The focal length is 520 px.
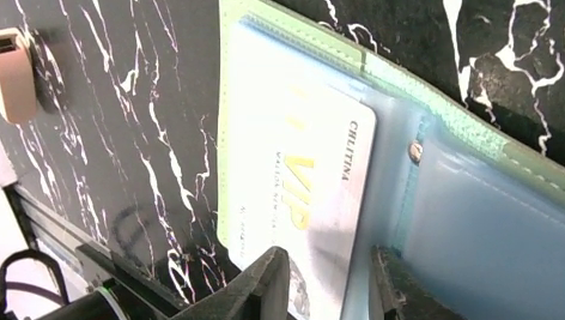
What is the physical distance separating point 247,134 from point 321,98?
1.54 inches

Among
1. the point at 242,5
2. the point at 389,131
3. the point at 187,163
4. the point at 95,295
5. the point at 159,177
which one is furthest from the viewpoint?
the point at 95,295

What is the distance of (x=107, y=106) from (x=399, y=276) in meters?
0.221

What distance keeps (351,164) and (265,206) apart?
4.7 centimetres

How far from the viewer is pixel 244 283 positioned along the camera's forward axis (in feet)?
0.369

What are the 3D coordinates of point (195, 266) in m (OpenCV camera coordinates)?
(-0.044, 0.055, 0.274)

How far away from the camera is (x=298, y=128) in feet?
0.480

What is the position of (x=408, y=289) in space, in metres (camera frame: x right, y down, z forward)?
(0.026, 0.026, 0.102)

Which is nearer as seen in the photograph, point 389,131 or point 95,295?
point 389,131

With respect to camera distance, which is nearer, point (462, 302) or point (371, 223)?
point (462, 302)

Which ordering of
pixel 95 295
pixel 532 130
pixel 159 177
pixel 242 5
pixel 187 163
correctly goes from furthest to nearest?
pixel 95 295 → pixel 159 177 → pixel 187 163 → pixel 242 5 → pixel 532 130

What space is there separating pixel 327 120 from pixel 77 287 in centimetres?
49.5

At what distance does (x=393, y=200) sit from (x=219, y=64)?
8.6 cm

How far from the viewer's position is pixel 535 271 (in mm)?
97

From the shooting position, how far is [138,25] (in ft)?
0.746

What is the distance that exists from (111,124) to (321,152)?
0.185 meters

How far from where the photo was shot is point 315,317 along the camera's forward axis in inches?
6.76

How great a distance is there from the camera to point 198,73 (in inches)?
7.92

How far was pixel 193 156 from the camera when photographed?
0.230 meters

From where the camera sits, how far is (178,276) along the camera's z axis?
0.993 ft

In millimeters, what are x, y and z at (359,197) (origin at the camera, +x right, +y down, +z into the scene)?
(21, 10, 136)

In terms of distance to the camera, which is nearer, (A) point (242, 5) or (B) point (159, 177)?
(A) point (242, 5)

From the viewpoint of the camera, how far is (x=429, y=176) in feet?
0.381
